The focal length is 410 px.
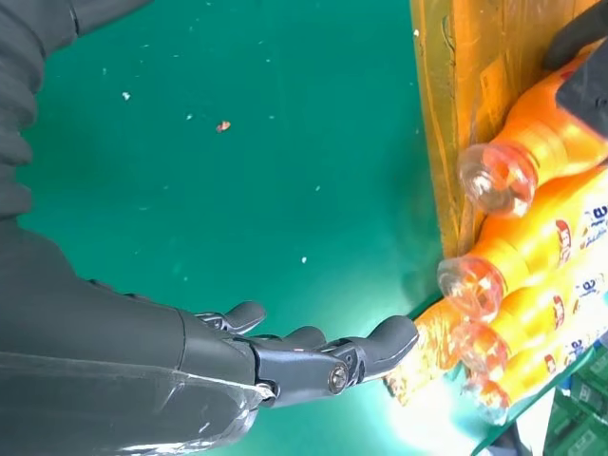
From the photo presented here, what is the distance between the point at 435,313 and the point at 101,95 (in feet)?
1.183

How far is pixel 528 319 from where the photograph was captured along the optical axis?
16.11 inches

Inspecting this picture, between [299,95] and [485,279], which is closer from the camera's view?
[299,95]

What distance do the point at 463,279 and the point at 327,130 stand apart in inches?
7.29

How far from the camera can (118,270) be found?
24.1 cm

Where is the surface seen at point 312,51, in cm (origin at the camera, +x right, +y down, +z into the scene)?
(0.5, -10.6, 24.6)

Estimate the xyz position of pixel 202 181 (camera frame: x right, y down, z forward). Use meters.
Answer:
(-0.060, -0.027, 0.245)

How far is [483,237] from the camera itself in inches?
15.13

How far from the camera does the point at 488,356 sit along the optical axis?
1.351 ft

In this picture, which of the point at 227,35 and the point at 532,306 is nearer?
the point at 227,35

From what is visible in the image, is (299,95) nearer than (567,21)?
Yes

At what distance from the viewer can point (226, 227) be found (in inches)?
10.49

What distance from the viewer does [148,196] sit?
0.233 metres

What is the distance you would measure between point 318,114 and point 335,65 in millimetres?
32

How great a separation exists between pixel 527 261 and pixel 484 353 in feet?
0.374

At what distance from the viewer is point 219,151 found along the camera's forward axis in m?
0.243

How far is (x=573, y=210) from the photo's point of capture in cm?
35.8

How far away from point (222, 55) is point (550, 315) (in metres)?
0.399

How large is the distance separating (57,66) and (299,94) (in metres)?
0.129

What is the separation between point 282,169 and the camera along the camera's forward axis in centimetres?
27.0

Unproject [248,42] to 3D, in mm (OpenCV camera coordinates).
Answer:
(-30, -102, 226)
